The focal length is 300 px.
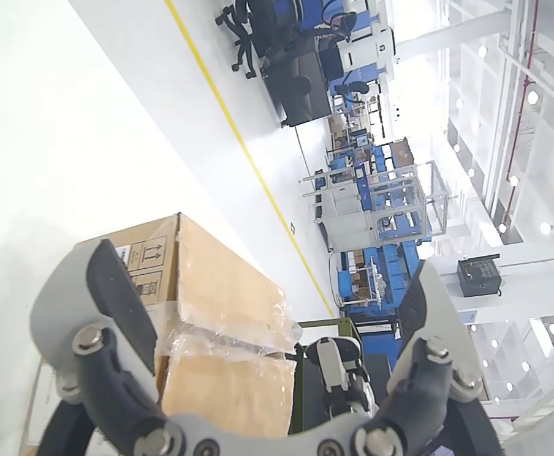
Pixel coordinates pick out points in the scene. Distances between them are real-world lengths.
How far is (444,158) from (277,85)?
4463 mm

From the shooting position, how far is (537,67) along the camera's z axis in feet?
14.062

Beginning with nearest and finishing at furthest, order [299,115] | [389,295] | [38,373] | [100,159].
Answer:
[38,373], [100,159], [299,115], [389,295]

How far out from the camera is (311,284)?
3785 millimetres

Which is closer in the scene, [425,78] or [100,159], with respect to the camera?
[100,159]

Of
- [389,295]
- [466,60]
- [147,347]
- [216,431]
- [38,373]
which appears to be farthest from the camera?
[466,60]

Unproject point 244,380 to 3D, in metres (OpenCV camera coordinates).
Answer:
(-0.040, 0.185, 0.342)

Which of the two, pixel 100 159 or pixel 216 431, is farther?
pixel 100 159

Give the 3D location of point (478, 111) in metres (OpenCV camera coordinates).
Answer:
(3.911, -2.266, 5.713)

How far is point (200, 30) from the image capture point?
7.286 feet

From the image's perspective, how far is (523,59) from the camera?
14.532 feet

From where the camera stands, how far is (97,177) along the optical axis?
40.8 cm

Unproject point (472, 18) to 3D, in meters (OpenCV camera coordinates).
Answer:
(3.400, -3.672, 5.074)

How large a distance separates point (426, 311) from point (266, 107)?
3.649 meters

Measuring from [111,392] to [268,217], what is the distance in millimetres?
2763

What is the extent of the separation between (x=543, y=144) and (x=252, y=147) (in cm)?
503.0

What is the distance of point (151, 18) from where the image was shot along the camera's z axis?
1.664 meters

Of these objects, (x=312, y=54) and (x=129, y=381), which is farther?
(x=312, y=54)

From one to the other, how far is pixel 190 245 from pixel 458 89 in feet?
24.633

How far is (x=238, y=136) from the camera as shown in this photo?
8.258 feet

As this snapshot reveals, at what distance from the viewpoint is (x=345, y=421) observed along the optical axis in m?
0.062

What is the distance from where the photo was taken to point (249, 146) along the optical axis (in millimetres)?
2708

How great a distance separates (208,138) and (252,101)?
3.986 feet
